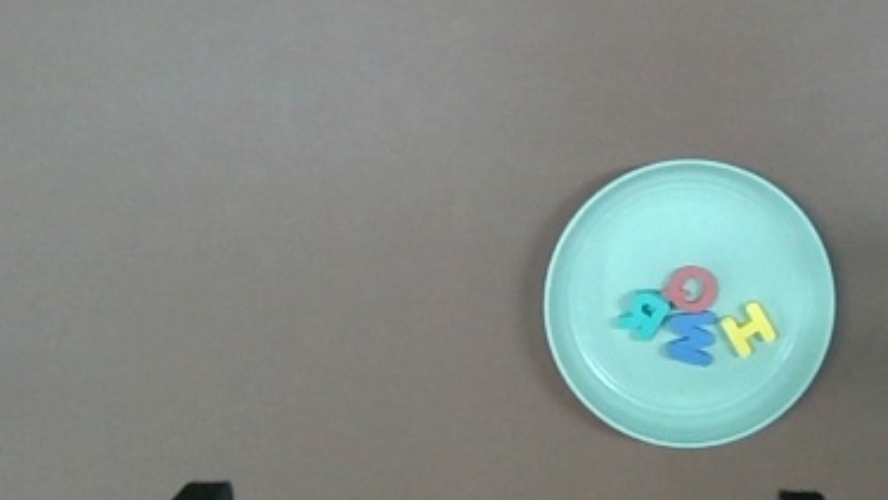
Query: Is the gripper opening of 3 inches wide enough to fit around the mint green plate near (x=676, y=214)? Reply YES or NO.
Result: NO.
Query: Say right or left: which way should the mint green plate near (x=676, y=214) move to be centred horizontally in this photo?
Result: Left.
